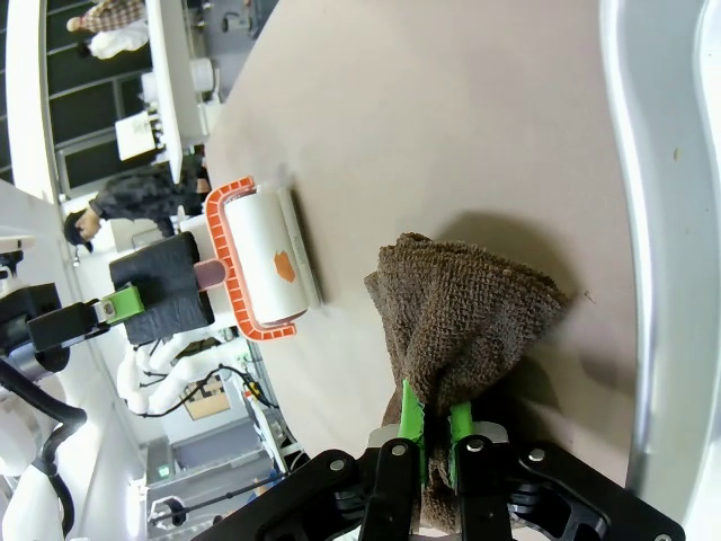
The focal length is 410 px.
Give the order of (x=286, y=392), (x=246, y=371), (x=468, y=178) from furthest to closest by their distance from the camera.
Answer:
(x=246, y=371), (x=286, y=392), (x=468, y=178)

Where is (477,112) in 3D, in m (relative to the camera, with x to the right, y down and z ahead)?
(0.044, -0.062, 0.135)

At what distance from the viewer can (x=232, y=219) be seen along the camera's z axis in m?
0.304

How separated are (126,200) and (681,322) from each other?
2.341 metres

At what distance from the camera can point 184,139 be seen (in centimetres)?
132.2

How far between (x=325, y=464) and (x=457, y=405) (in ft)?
0.158

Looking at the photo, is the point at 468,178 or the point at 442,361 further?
the point at 468,178

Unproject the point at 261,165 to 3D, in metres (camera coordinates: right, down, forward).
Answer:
(-0.092, -0.118, 0.393)

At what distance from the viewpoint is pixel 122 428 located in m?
4.706

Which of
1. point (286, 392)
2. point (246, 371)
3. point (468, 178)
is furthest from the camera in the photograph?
point (246, 371)

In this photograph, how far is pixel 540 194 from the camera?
0.123 m

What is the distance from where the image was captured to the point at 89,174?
14.993 ft

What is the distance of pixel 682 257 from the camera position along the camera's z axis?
0.070 metres

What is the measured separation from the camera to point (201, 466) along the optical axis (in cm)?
483.8

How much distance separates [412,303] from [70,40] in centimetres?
629.6

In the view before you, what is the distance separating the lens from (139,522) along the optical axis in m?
3.779

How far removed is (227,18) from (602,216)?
6.464 ft

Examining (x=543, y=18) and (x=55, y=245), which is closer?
(x=543, y=18)

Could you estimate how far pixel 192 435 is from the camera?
5250 mm

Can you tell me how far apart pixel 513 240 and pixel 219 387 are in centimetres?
294.2

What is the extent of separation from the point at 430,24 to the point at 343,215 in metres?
0.143

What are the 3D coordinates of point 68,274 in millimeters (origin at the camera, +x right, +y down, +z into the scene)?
(-3663, -108, 4376)

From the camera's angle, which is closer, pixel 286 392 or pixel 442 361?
pixel 442 361
